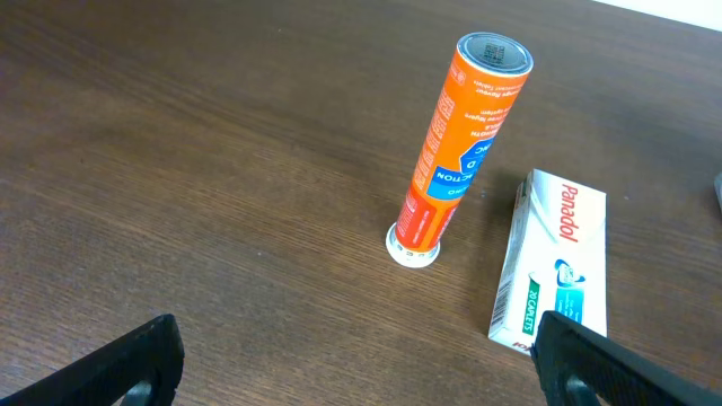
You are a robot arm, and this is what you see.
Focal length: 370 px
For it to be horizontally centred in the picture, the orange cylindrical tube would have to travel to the left.
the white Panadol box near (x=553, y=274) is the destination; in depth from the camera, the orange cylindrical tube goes farther
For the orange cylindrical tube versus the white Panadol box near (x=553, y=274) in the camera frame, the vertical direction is up.
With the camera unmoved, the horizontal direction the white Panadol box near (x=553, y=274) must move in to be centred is left.
